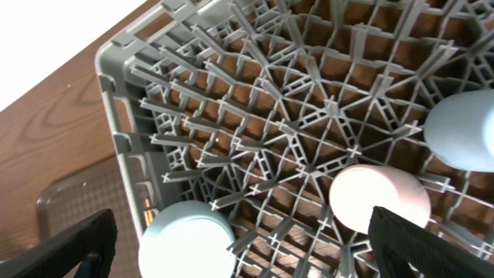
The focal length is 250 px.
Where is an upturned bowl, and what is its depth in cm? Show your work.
Pixel: (186, 243)
Opposite edges: (140, 239), (234, 239)
Span in pixels = 234 - 140 = 94 px
Physical span ~ 11.1 cm
Distance from the camera = focal length * physical span / span in pixels = 250 * 11.1 / 94 = 29.5 cm
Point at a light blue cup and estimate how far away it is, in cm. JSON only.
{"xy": [463, 127], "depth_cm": 20.1}
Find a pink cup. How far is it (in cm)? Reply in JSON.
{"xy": [378, 196], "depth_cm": 20.8}
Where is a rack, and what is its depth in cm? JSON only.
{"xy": [116, 116], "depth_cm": 34.7}
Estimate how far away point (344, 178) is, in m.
0.227
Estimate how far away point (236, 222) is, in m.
0.360
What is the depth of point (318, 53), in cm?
33.2
